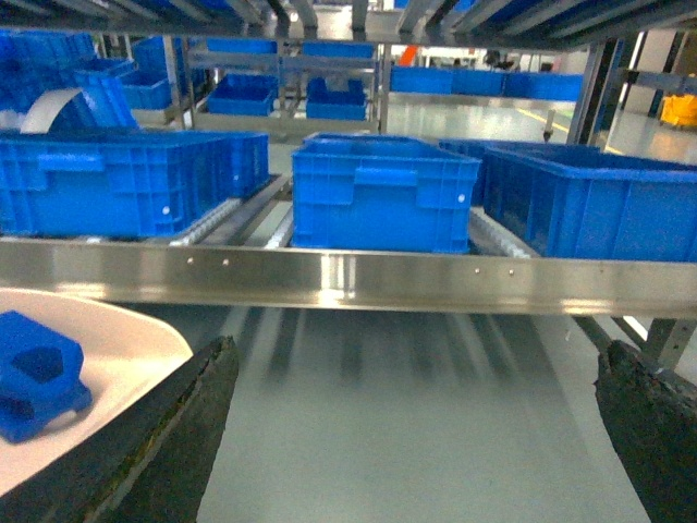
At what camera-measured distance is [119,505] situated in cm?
6.0

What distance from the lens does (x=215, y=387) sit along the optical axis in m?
0.088

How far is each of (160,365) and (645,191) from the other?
29.03 inches

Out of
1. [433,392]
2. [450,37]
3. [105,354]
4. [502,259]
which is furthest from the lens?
[450,37]

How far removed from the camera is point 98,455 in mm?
65

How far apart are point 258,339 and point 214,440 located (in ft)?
3.612

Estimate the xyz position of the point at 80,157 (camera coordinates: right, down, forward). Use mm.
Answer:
(-452, -185, 708)

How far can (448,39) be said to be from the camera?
1.312m

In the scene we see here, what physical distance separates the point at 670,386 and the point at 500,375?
109.8 cm

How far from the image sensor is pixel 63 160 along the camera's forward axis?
0.705 metres

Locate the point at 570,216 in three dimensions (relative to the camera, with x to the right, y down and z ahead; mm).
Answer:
(350, -89, 713)

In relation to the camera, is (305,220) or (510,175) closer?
(305,220)

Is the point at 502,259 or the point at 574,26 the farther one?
the point at 574,26

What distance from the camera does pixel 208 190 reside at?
98.7 cm

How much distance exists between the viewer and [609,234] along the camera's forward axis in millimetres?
729

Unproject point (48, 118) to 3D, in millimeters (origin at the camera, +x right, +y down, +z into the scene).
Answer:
(-727, -359, 1021)

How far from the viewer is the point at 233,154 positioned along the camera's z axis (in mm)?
1161

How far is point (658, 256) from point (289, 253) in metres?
0.621

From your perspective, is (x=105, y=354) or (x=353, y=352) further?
(x=353, y=352)

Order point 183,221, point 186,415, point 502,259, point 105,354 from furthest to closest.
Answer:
point 183,221 > point 502,259 > point 105,354 > point 186,415

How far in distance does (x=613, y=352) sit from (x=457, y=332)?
1194 millimetres

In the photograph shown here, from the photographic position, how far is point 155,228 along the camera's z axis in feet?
2.530

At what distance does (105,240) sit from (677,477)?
858 mm
